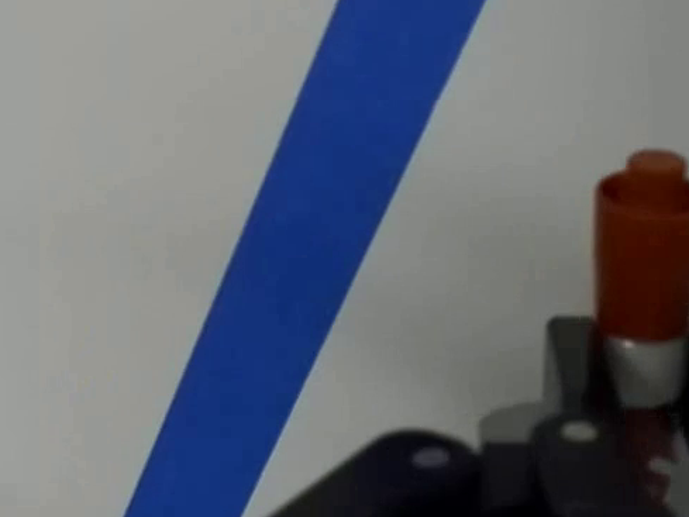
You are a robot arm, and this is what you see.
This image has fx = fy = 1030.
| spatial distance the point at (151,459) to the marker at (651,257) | 125 mm. |
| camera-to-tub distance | Not found. |
